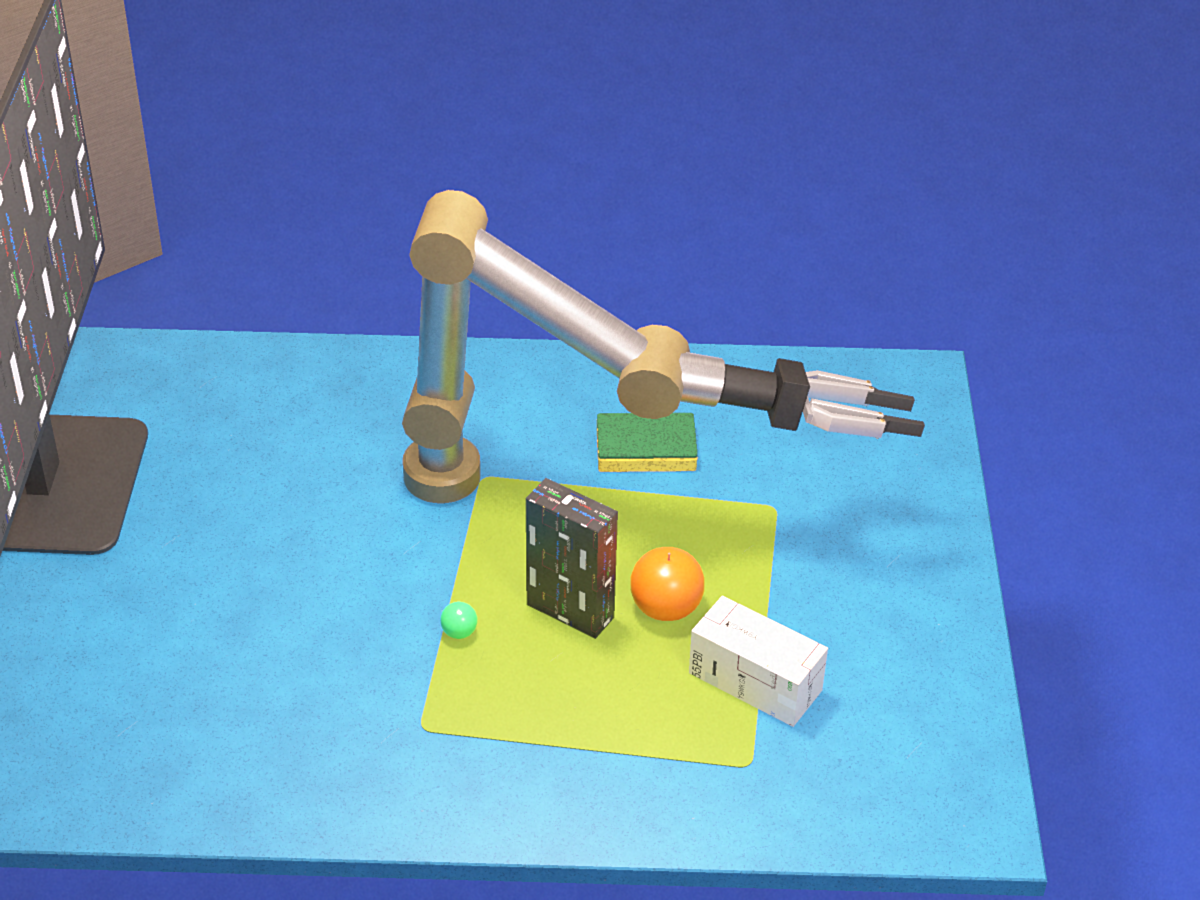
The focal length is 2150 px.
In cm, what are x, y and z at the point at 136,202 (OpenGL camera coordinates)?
(-80.0, 42.7, -371.4)

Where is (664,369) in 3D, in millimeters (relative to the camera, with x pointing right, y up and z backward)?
(67, 83, -2218)

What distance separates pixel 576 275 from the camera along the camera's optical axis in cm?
379.9

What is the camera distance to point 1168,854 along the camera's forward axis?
290.9 cm

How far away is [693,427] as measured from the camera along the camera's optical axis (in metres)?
2.52

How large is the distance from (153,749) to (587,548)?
48.8 cm

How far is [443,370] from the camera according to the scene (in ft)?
7.67

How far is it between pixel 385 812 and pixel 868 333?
178.6 centimetres

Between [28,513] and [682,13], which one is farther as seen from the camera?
[682,13]

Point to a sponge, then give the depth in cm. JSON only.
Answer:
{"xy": [646, 443], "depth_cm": 250.1}

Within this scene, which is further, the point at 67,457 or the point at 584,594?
the point at 67,457

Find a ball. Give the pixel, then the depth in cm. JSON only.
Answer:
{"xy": [458, 620], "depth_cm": 228.2}

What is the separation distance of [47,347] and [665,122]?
1.99 meters

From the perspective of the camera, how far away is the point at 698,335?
3685 millimetres

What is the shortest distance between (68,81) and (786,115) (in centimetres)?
201.3

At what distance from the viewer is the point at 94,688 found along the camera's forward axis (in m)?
2.25

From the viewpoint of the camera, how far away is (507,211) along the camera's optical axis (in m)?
3.93

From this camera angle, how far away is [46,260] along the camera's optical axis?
2.36 m

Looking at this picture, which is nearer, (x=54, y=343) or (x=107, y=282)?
(x=54, y=343)
